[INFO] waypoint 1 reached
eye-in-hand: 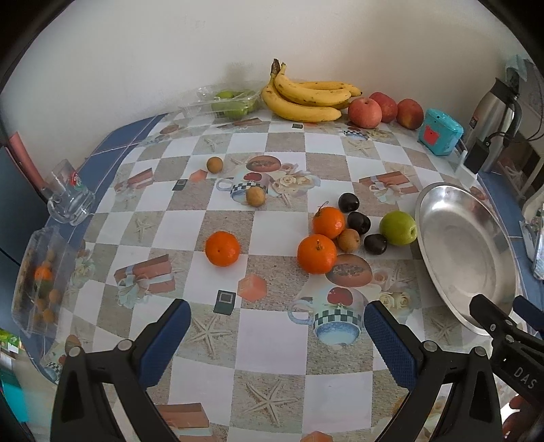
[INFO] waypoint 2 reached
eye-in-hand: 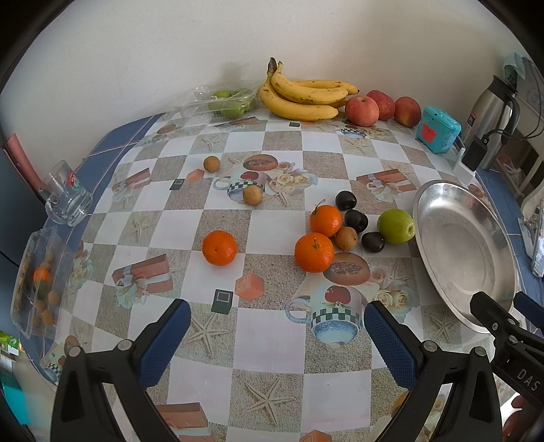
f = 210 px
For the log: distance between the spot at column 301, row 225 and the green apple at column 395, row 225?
roughly 10.8 centimetres
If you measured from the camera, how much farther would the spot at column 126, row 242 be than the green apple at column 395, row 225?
roughly 4.7 centimetres
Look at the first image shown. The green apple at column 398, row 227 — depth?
roughly 19.4 centimetres
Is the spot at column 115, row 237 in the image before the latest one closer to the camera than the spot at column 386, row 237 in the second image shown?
no
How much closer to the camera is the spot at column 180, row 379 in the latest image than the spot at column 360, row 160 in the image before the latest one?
14.6 centimetres
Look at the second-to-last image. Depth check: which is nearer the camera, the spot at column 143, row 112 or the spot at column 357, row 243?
the spot at column 357, row 243
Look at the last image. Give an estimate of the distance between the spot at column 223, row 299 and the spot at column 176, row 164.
roughly 25.2 centimetres
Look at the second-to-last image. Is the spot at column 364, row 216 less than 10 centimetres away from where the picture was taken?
no
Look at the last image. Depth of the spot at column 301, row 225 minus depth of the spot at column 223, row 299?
roughly 4.3 centimetres
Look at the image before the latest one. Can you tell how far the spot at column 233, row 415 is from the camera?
roughly 13.9 centimetres
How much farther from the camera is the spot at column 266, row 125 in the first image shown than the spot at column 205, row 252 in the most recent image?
16.3 centimetres
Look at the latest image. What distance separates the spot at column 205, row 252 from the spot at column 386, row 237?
roughly 19.3 centimetres
